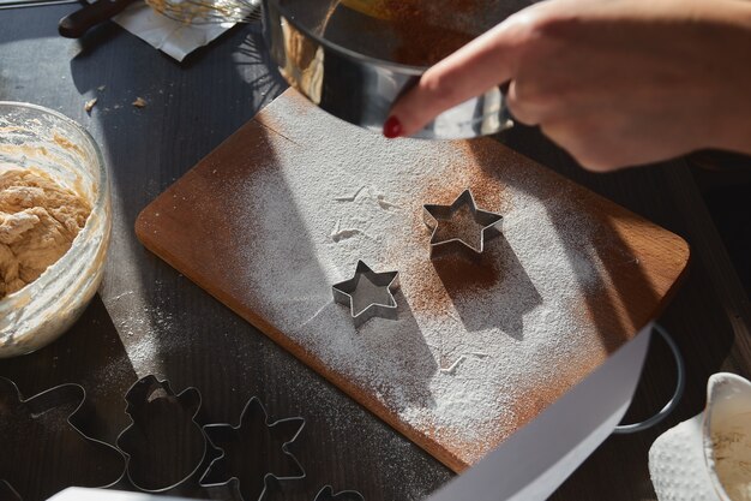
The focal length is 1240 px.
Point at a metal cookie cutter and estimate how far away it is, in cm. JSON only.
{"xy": [162, 435], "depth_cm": 75.5}
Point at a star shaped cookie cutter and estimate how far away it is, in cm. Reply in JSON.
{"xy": [461, 242], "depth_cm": 81.4}
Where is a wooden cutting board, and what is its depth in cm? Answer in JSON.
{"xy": [448, 306], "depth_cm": 80.0}
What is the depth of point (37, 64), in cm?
94.1
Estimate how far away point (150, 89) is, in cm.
92.5
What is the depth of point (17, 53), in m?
0.949
